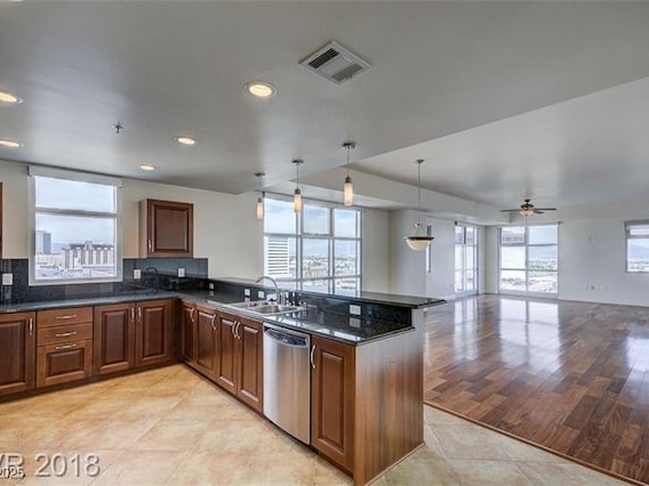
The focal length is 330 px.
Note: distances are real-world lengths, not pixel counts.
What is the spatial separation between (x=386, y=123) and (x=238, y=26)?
4.41 ft

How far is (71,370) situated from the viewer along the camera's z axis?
3.49 metres

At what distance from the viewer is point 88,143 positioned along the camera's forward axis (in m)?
2.98

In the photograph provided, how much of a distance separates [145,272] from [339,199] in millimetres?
3568

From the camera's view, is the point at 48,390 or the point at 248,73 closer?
the point at 248,73

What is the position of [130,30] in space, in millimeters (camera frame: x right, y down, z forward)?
(-844, -929, 1459)

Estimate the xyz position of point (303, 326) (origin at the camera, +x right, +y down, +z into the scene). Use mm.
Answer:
(-156, 620, 2462)

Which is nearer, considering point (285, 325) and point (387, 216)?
point (285, 325)

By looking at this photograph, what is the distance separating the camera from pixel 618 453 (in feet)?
8.00

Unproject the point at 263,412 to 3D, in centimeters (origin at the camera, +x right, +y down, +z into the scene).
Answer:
(-52, 144, 283)

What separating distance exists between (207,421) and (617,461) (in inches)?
123

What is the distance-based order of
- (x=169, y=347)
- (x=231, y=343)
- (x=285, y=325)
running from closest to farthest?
(x=285, y=325)
(x=231, y=343)
(x=169, y=347)

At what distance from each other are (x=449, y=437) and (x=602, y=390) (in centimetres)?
213

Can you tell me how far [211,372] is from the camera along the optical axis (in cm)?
359

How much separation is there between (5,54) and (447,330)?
21.1ft

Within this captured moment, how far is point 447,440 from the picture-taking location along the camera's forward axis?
2.61 m

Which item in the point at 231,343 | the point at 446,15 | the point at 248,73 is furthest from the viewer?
the point at 231,343

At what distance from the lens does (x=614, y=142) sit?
3.84 m

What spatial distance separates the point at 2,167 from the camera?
3606 mm

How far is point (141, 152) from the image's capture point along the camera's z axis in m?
3.24

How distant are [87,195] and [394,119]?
3.91 meters

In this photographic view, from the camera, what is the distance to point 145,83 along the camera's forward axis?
1921 millimetres
